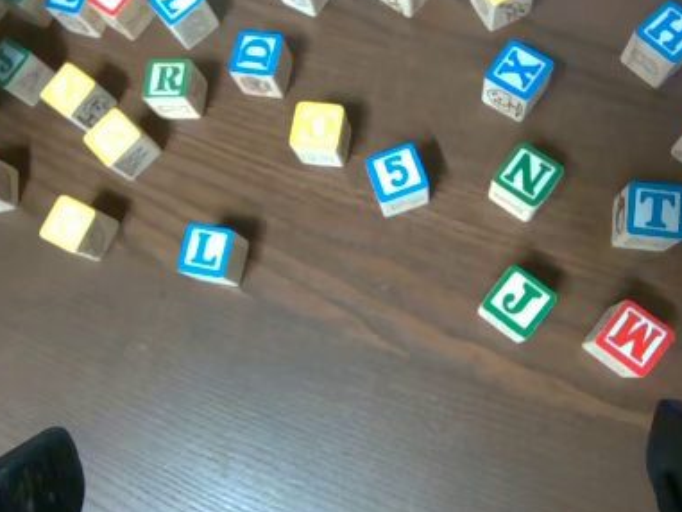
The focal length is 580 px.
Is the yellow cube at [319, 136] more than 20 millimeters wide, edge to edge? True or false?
true
